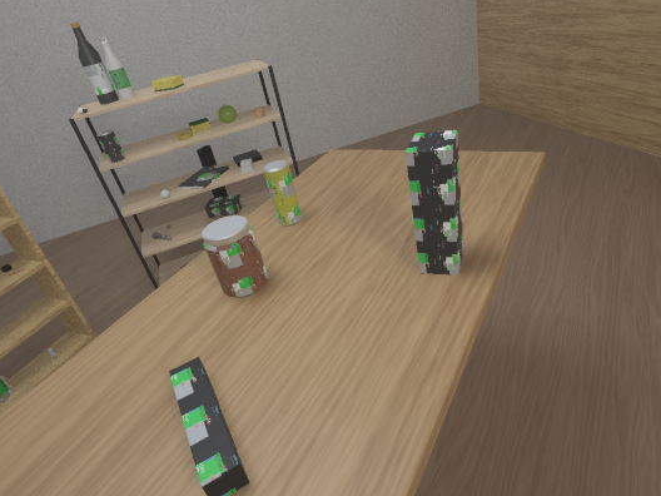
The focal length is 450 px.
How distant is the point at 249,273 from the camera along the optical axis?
769mm

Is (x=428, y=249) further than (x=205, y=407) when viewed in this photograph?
Yes

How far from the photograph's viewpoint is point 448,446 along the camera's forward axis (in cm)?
145.6

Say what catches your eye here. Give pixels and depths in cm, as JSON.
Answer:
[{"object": "box", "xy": [208, 432], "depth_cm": 51.7}, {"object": "jar", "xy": [234, 256], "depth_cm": 74.3}, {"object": "can", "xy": [283, 192], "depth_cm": 93.5}]

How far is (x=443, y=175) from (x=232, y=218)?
36.4 cm

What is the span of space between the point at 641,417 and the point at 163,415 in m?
1.473

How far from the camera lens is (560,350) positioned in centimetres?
168.2

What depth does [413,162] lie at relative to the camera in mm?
639

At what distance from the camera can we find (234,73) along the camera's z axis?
188.7cm

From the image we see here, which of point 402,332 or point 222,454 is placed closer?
point 222,454

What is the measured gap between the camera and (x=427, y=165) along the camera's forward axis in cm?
63.5

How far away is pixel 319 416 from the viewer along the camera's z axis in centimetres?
55.0

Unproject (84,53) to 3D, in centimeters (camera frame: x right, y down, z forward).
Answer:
(-94.8, -75.2, 175.9)

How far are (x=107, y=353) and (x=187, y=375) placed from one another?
217 millimetres

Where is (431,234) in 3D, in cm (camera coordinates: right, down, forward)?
(15.6, -2.1, 69.6)

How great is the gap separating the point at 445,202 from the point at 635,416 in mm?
1247

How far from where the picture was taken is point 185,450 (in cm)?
54.9
